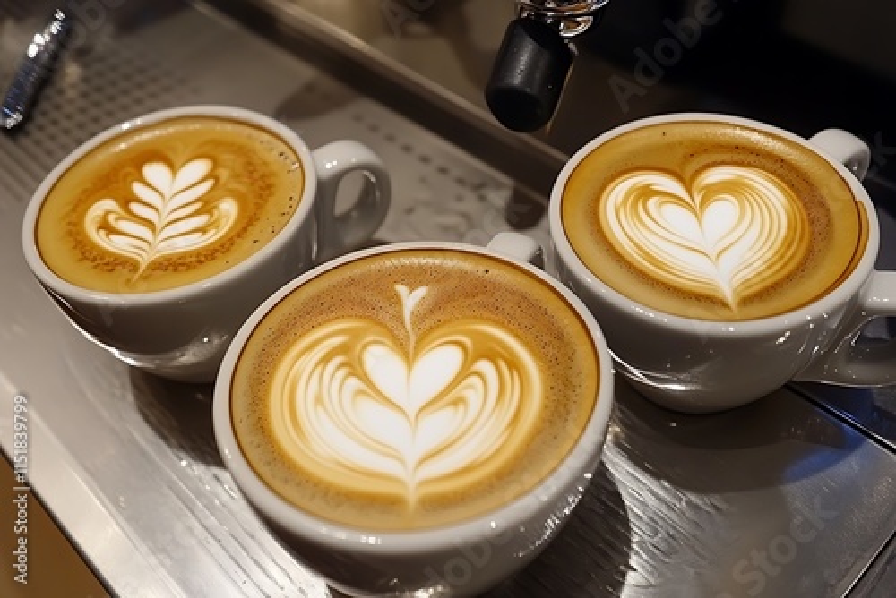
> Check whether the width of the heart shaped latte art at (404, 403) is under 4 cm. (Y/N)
N
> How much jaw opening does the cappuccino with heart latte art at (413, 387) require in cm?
10.0
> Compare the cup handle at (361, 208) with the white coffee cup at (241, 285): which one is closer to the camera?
white coffee cup
